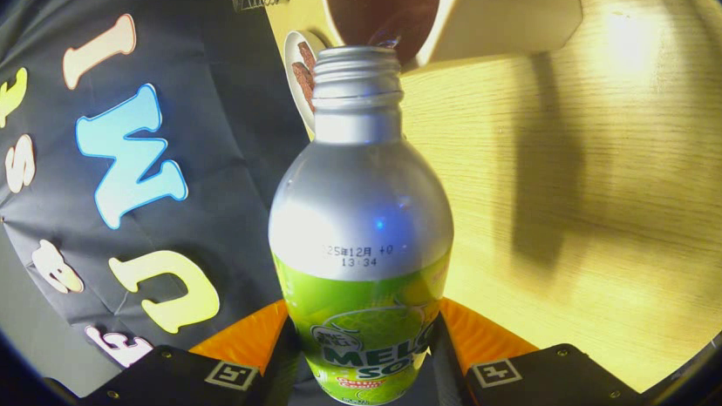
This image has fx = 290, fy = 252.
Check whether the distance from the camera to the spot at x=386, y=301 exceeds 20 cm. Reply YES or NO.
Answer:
NO
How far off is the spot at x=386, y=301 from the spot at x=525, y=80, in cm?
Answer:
18.5 cm
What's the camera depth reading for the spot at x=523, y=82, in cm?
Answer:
16.1 cm
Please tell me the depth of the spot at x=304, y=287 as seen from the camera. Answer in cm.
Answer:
8.8 cm
